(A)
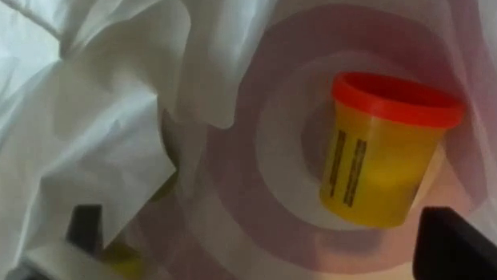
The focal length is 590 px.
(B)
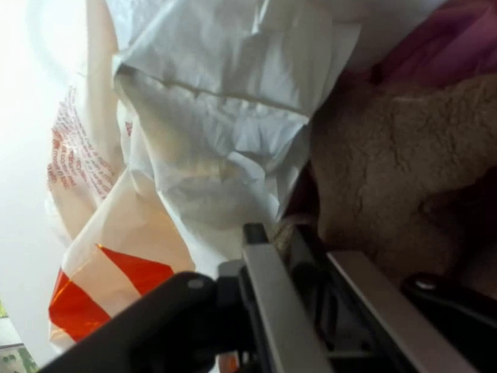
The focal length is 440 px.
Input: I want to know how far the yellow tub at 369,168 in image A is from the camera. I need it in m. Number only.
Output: 0.245
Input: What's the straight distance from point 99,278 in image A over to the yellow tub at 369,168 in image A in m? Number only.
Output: 0.156
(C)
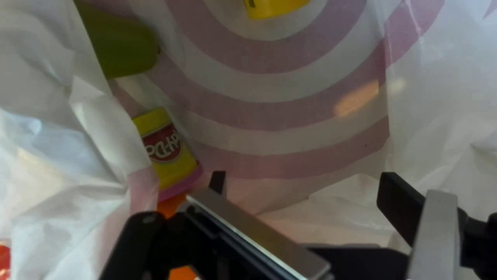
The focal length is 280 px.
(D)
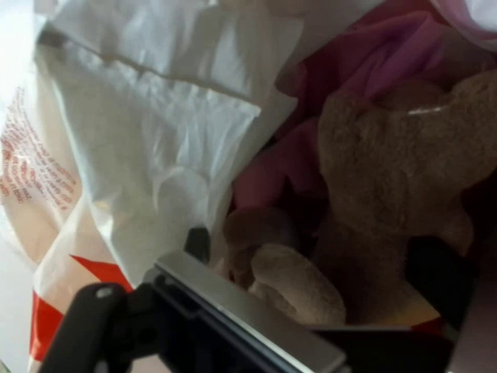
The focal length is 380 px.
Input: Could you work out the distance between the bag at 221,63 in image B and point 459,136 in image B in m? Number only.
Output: 0.075
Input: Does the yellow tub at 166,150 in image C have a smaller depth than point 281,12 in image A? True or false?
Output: true
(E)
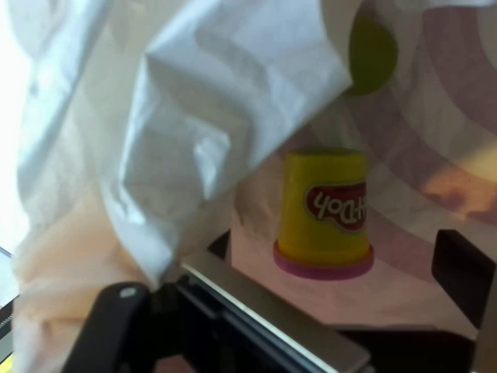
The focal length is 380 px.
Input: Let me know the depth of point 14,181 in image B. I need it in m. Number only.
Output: 0.318
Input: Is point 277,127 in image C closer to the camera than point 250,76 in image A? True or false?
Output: true
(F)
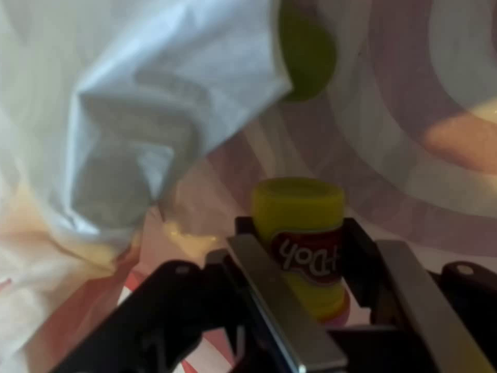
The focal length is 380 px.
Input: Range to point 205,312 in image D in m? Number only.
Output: 0.092
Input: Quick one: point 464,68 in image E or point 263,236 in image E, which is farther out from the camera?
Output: point 263,236 in image E
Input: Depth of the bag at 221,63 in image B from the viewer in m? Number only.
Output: 0.139
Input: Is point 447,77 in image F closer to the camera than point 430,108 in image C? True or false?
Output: true
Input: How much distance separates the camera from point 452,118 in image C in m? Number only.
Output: 0.206
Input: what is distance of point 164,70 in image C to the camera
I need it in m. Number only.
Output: 0.200
